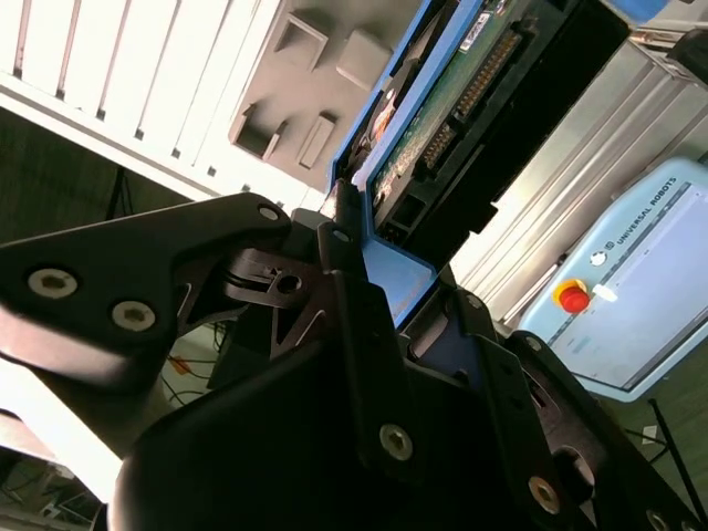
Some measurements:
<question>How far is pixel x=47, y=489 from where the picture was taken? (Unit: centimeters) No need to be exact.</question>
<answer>195 cm</answer>
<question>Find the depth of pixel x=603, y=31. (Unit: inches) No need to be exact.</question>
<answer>4 in</answer>
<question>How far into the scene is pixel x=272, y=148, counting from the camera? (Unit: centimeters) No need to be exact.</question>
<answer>41 cm</answer>
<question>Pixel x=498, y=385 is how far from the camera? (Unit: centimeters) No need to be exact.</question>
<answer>9 cm</answer>
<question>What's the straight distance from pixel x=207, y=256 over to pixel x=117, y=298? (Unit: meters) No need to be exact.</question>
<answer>0.02 m</answer>
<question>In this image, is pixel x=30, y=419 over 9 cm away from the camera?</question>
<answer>no</answer>
